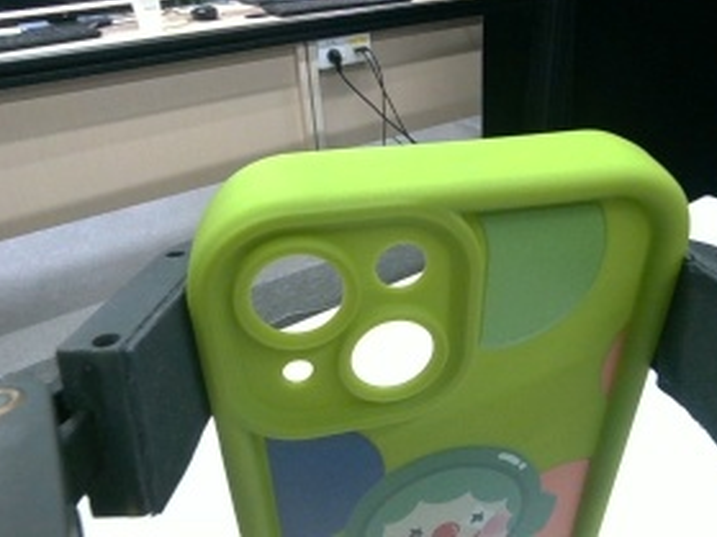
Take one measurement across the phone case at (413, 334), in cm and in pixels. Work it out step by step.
True span ≈ 7.3 cm
Endpoints: (196, 334), (656, 334)
Span in the image = 656 - 196 = 460 px
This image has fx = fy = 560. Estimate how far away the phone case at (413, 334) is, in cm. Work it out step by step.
Distance = focal length × true span / span in the image = 560 × 7.3 / 460 = 8.9 cm
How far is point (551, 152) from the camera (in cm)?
8.3
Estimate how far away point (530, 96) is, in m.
1.457
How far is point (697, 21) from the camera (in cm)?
111.8
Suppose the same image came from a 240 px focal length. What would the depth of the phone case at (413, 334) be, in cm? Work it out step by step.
Distance = focal length × true span / span in the image = 240 × 7.3 / 460 = 3.8 cm
